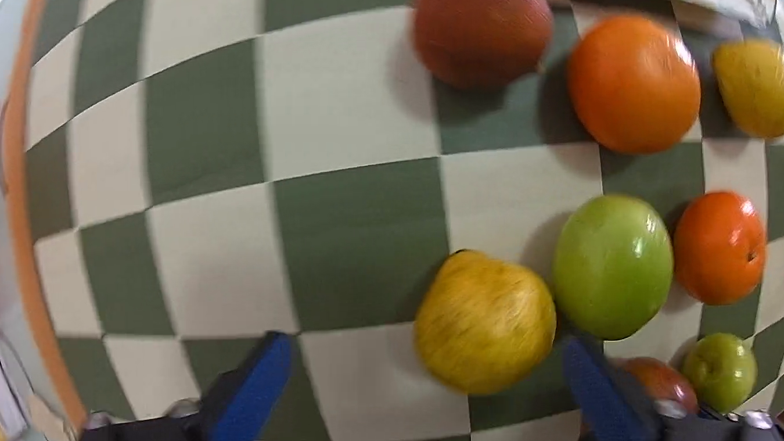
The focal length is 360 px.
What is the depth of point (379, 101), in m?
0.15
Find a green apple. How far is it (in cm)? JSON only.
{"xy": [614, 255], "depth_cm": 11.9}
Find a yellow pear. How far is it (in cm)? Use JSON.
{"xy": [485, 318], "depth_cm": 12.5}
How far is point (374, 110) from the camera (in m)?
0.15
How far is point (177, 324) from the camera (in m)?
0.16
